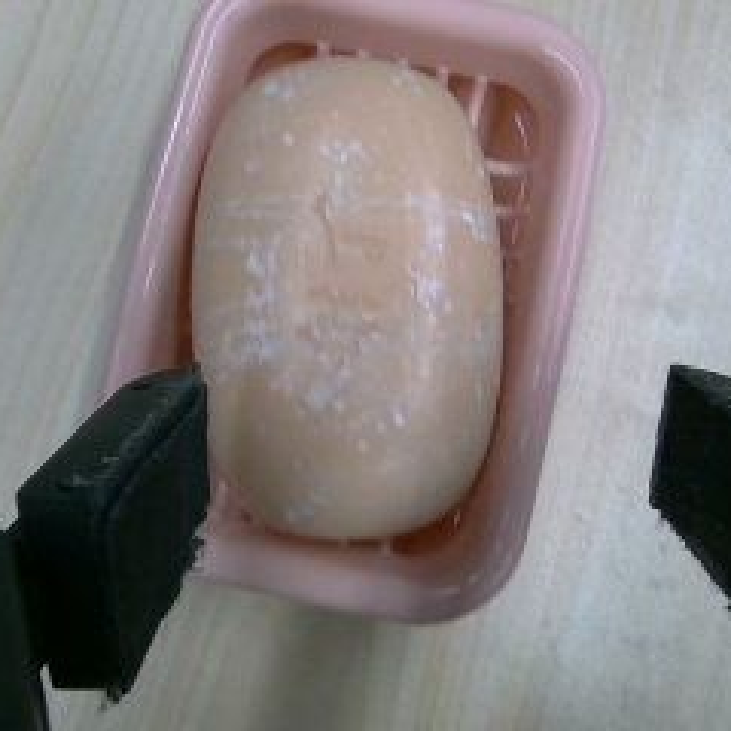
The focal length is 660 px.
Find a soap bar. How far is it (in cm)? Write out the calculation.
Location: (345, 260)
Opposite edges: (347, 59), (347, 537)
Size in the image = 537 − 59 = 478 px
True size ≈ 8.9 cm
Depth = focal length × true size ÷ size in the image = 660 × 8.9 ÷ 478 = 12.3 cm
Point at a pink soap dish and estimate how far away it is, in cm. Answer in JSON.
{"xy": [507, 59], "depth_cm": 13.5}
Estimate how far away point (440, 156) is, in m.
0.12
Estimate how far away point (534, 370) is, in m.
0.13
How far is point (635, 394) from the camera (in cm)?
15.9
